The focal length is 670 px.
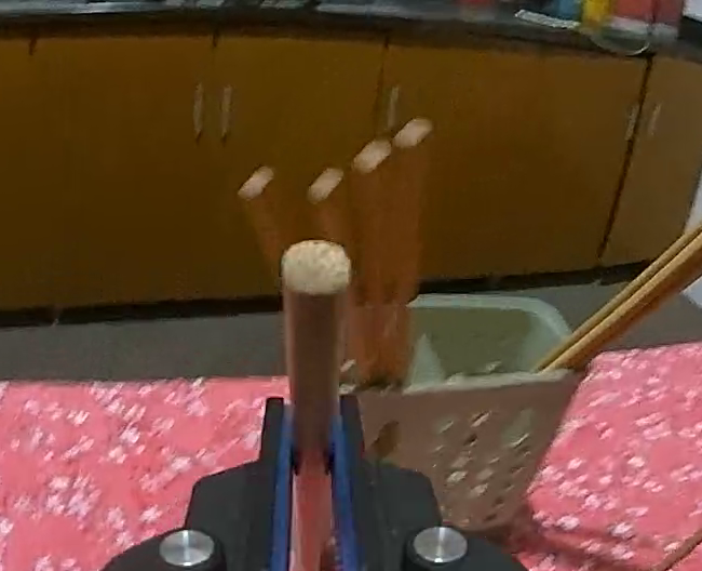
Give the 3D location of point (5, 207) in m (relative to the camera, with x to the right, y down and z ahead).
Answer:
(-0.758, -0.168, 1.316)

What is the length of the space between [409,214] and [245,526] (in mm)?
132

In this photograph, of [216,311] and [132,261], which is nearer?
[132,261]

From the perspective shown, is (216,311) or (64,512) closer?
(64,512)

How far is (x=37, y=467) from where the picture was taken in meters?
0.38

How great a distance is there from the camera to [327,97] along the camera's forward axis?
1435 mm

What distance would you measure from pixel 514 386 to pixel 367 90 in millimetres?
1257

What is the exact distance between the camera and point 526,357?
35.0 centimetres

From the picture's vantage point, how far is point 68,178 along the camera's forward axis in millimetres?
1334

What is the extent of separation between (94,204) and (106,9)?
0.44 meters

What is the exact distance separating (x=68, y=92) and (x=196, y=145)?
0.30 meters

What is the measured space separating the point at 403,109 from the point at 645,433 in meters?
1.15

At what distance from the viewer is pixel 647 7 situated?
177.9 cm

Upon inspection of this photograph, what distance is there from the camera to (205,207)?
58.22 inches

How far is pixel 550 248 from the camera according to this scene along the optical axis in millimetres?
1885

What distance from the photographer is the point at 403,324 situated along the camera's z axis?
251mm

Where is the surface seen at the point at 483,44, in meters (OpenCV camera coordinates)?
(0.319, -0.564, 1.480)

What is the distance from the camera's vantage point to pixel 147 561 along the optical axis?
0.08m

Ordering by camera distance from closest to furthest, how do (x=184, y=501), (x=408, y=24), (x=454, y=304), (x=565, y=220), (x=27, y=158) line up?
1. (x=454, y=304)
2. (x=184, y=501)
3. (x=27, y=158)
4. (x=408, y=24)
5. (x=565, y=220)

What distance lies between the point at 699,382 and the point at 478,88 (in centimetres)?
112.9

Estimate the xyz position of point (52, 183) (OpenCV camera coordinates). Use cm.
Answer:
(-64.6, -21.8, 132.6)

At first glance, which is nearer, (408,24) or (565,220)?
(408,24)

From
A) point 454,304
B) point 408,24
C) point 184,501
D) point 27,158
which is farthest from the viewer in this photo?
point 408,24
